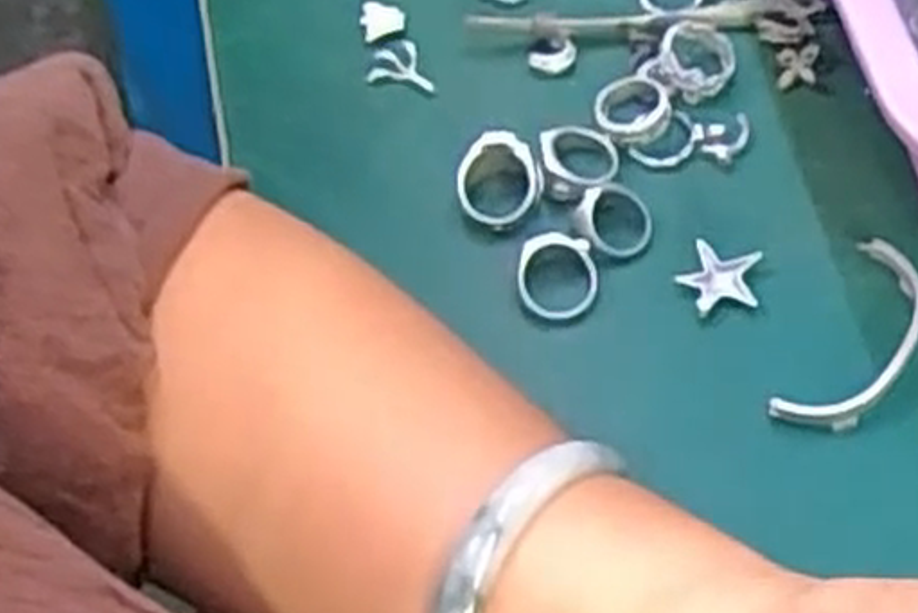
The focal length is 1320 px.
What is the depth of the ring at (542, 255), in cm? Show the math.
Endpoints: (557, 231), (557, 325)
Physical size ≈ 2.7 cm
Apparent size = 325 - 231 = 94 px
Distance from the camera = focal length · physical size / apparent size = 1320 · 2.7 / 94 = 37.9 cm
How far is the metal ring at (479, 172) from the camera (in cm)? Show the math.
Endpoints: (499, 129), (499, 233)
Physical size ≈ 3.1 cm
Apparent size = 233 - 129 = 104 px
Distance from the camera = focal length · physical size / apparent size = 1320 · 3.1 / 104 = 39.3 cm
